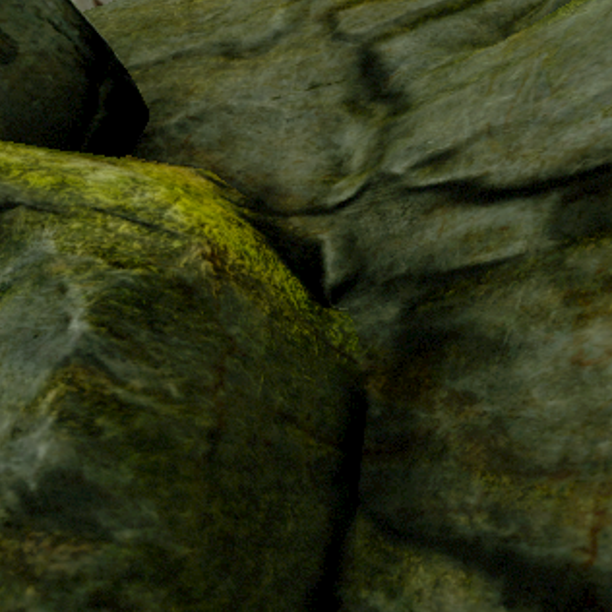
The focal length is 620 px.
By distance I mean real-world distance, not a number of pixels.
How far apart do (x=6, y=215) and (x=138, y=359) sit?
1.44 ft

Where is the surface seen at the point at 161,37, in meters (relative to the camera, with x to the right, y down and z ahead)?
(-0.48, -0.84, 2.20)

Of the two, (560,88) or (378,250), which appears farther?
(378,250)

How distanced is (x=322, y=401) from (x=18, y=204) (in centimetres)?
63

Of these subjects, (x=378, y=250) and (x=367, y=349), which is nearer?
(x=367, y=349)

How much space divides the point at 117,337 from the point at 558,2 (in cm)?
136

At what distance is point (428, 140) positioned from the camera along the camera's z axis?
145cm

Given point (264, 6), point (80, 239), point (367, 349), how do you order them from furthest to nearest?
point (264, 6), point (367, 349), point (80, 239)

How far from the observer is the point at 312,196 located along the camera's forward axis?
5.30 ft

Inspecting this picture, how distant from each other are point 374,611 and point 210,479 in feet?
1.03

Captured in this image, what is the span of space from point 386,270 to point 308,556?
2.21 ft

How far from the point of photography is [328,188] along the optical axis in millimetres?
1613

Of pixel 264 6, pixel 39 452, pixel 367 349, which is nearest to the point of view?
pixel 39 452

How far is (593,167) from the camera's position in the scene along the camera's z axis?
1.09 metres

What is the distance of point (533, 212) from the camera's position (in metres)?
1.13

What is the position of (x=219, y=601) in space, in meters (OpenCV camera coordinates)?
(-0.11, 0.37, 0.72)

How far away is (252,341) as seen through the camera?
102cm

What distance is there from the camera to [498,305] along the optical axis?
1105 mm

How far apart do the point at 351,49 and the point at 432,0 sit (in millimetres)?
257

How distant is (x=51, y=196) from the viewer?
44.6 inches

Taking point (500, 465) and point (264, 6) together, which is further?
point (264, 6)

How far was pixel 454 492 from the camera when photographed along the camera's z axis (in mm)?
928

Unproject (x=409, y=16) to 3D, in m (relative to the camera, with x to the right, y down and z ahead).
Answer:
(0.27, -0.75, 1.88)
